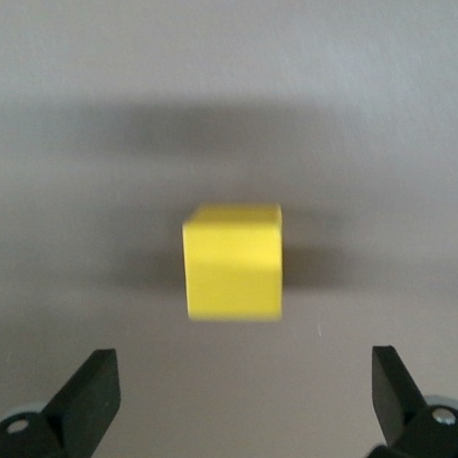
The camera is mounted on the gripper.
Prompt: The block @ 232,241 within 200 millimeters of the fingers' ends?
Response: Yes.

